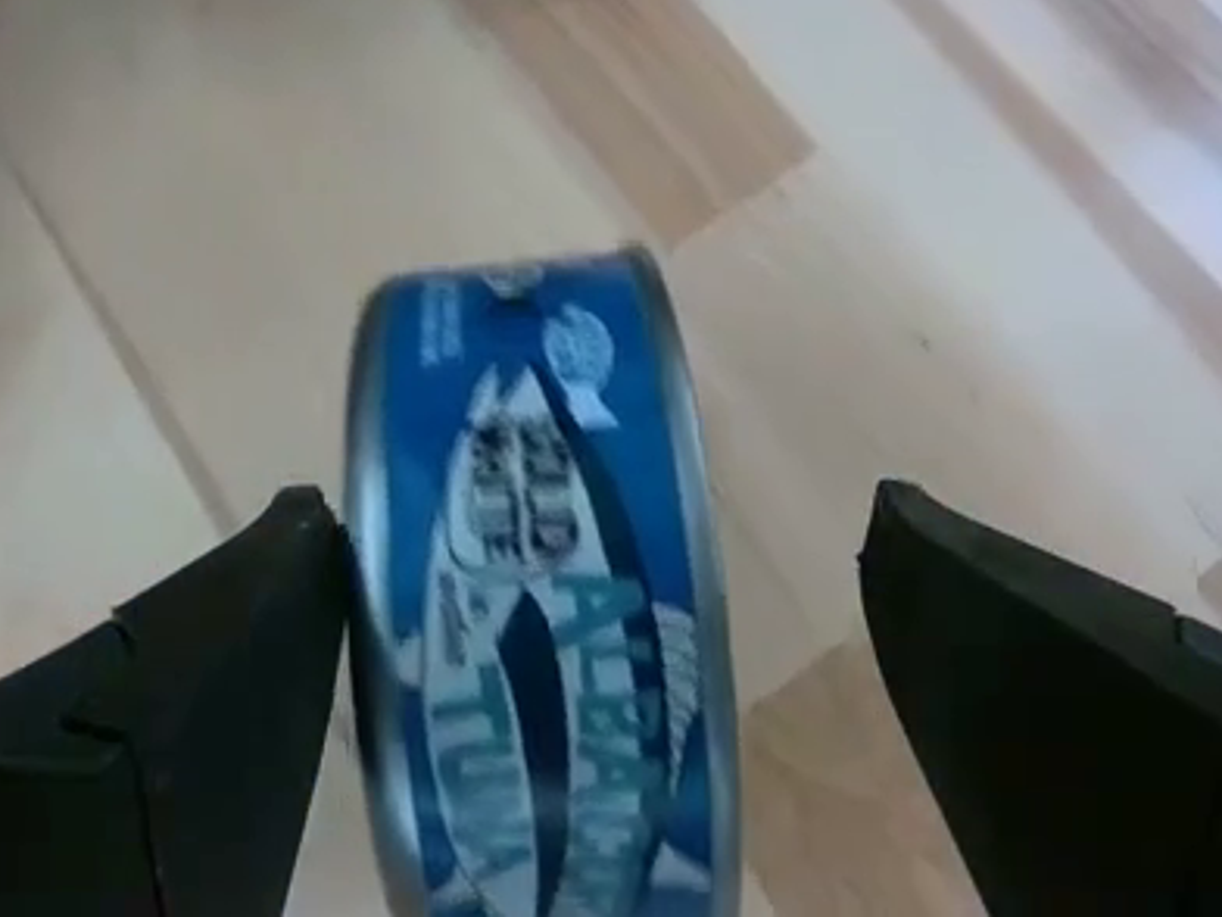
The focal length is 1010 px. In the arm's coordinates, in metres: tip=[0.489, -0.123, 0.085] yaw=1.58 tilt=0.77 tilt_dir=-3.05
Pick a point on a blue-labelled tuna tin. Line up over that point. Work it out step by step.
Blue-labelled tuna tin: pixel (543, 678)
Spot straight below the gripper: (601, 541)
Error right in the picture: about -0.006 m
Error up in the picture: about -0.016 m
Picture right, in the arm's axes = (cos(yaw), sin(yaw)) = (cos(1.58), sin(1.58)) = (-0.009, 1.000)
Picture up, in the arm's axes = (-sin(yaw), cos(yaw)) = (-1.000, -0.009)
Move = error right * picture right + error up * picture up = -0.006 * (-0.009, 1.000) + (-0.016) * (-1.000, -0.009) = (0.016, -0.006) m
New position = tip + move = (0.489, -0.123) + (0.016, -0.006) = (0.505, -0.129) m
Distance to move = sqrt(0.016^2 + (-0.006)^2) = 0.017 m
Lined up already (within 0.02 m)? 0.017 < 0.02, so yes
